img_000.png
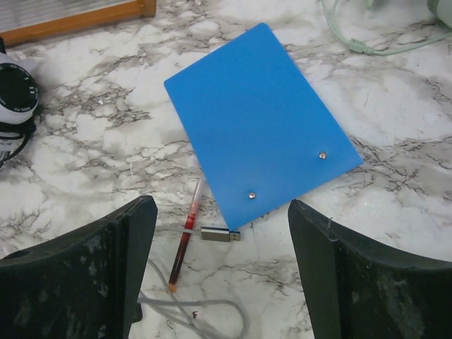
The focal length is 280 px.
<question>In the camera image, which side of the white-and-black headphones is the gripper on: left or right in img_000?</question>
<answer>right</answer>
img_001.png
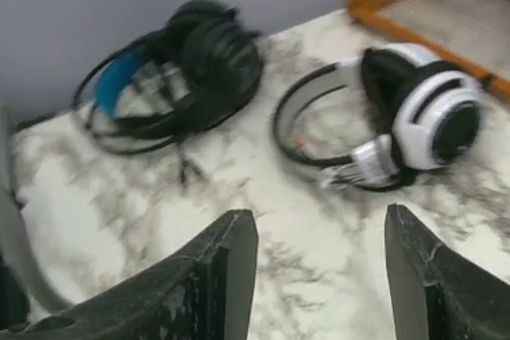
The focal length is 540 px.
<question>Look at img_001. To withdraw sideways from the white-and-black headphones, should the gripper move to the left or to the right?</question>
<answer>left</answer>
